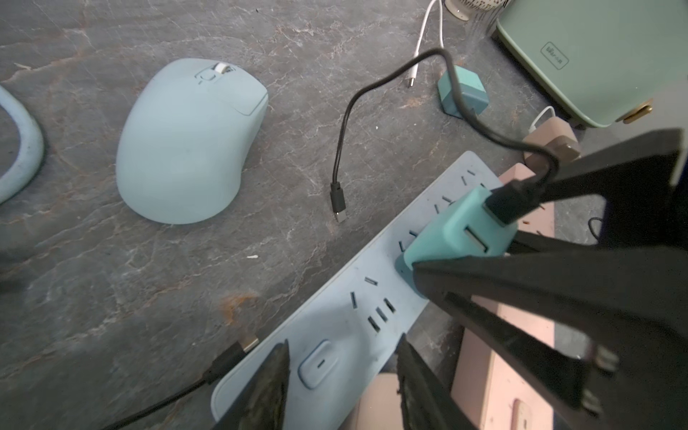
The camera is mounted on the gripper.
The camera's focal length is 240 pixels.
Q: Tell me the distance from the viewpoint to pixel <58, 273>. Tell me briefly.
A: Roughly 4.3 in.
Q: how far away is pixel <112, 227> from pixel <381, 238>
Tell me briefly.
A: Best guess: 5.5 in.
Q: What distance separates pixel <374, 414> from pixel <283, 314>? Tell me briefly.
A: Somewhere around 2.4 in.
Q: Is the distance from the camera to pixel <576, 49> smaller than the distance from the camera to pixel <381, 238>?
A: nope
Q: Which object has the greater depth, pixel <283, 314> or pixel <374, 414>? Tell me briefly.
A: Pixel <283, 314> is deeper.
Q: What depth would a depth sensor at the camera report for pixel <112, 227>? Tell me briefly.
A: Approximately 4.8 in.
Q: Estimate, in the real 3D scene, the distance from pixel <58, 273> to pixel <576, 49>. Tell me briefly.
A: Best guess: 21.3 in.
